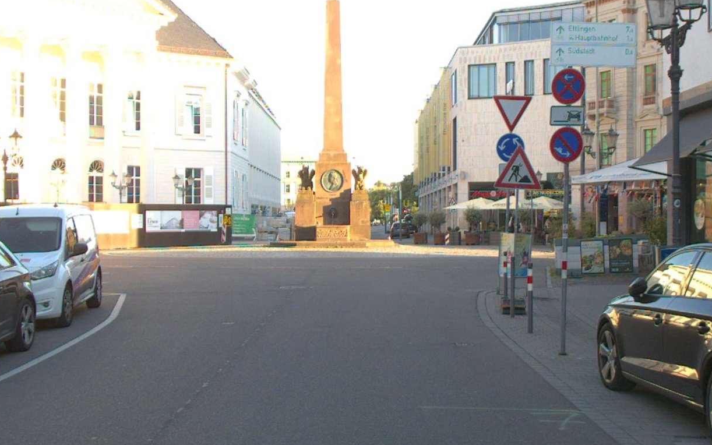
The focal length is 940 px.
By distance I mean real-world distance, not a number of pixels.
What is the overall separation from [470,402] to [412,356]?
269 centimetres

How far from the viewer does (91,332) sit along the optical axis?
44.0ft

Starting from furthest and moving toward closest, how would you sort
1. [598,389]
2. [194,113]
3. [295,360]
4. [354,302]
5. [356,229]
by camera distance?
[194,113] → [356,229] → [354,302] → [295,360] → [598,389]

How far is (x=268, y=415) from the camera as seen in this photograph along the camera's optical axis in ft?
24.9

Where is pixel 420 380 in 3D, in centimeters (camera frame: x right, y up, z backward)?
(64, -148, -929)

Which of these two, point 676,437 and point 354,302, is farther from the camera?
point 354,302

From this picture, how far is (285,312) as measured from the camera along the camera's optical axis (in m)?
15.8

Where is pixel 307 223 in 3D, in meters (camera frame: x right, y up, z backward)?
(-2.30, -0.03, -44.95)

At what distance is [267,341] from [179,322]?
2900 millimetres

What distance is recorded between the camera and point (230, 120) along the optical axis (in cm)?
7198

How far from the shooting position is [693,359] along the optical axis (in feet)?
22.9

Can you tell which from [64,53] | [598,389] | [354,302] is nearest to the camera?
[598,389]

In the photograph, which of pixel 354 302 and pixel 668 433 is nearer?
pixel 668 433

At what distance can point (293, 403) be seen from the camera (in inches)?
319

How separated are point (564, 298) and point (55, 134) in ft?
164

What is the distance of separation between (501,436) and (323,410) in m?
1.59

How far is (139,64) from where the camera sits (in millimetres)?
63944

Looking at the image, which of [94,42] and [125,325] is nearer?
[125,325]

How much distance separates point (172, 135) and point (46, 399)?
62.7m

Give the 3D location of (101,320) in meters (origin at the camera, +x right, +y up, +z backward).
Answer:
(-4.11, -1.50, -15.24)

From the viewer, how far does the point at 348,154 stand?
4571 centimetres

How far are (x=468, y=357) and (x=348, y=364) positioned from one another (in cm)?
154

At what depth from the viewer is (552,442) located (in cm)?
672
